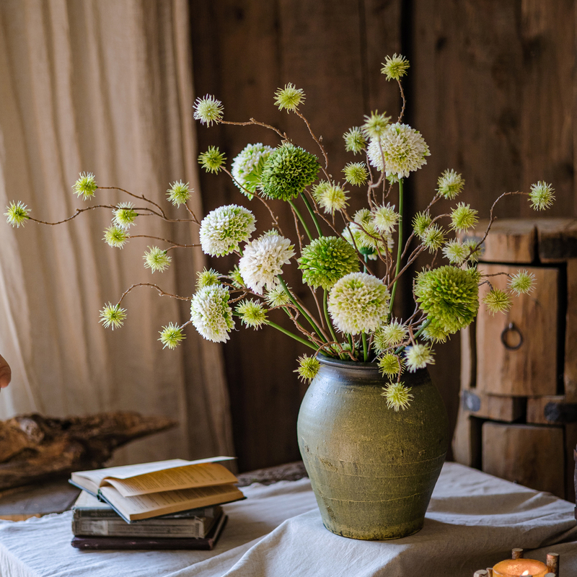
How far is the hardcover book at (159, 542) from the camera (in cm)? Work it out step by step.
Endpoints: (73, 547), (226, 523)
Actual size ≈ 24.1 cm
Size in pixels = √((226 − 73)² + (547 − 523)²) = 155 px
Focal length ≈ 640 px
Depth = focal length × actual size ÷ size in pixels = 640 × 24.1 ÷ 155 = 99.5 cm
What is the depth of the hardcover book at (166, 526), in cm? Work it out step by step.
Endpoints: (72, 513), (218, 517)
Actual size ≈ 22.7 cm
Size in pixels = √((218 − 72)² + (517 − 513)²) = 146 px
Depth = focal length × actual size ÷ size in pixels = 640 × 22.7 ÷ 146 = 99.5 cm
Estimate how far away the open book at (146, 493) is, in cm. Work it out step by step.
Endpoints: (69, 480), (233, 459)
Actual size ≈ 26.6 cm
Size in pixels = √((233 − 69)² + (480 − 459)²) = 165 px
Depth = focal length × actual size ÷ size in pixels = 640 × 26.6 ÷ 165 = 103.2 cm
